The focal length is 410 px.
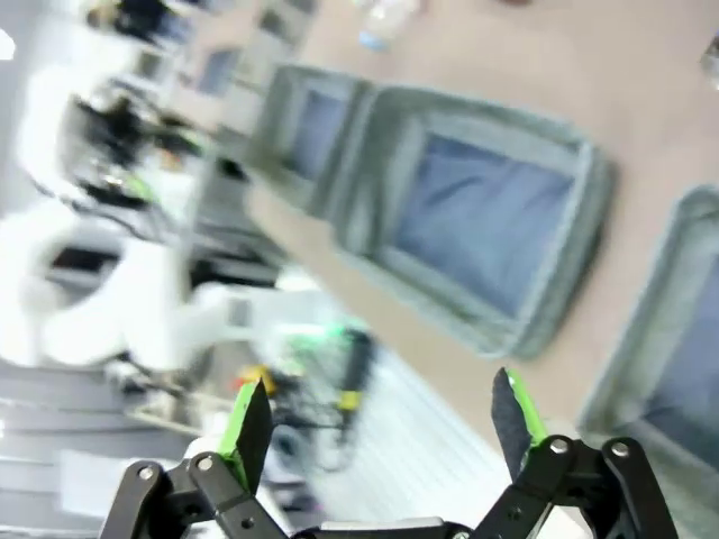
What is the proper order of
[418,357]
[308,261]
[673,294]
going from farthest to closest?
[308,261] → [418,357] → [673,294]

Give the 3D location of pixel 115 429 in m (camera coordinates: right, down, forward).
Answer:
(-2.028, 1.247, 2.881)

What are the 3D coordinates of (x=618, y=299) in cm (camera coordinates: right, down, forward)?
(23.6, 1.6, 31.8)

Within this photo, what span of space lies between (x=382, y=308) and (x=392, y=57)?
393 millimetres

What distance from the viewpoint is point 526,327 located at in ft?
1.049

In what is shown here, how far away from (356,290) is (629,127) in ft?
1.378

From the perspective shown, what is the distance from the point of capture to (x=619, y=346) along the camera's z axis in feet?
0.805

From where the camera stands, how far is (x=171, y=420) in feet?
7.228

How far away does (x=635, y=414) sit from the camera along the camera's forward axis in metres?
0.281

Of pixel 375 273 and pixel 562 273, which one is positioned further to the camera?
pixel 375 273

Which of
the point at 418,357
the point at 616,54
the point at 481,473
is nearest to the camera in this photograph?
the point at 616,54

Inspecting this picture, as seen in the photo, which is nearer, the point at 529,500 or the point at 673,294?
the point at 529,500

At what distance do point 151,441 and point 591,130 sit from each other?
3.580 meters

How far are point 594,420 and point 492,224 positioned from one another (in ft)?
0.768

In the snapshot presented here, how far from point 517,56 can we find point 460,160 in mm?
151

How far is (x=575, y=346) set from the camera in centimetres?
34.6

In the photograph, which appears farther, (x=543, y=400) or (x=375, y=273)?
(x=375, y=273)

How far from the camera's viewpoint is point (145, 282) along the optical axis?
2.225 feet

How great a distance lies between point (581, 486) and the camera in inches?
3.43

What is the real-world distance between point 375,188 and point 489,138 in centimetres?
16.2

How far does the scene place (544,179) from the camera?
1.247ft

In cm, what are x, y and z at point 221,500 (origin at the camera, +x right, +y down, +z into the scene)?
(-3.2, 5.2, 8.4)

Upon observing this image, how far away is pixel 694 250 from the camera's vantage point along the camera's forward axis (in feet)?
0.831
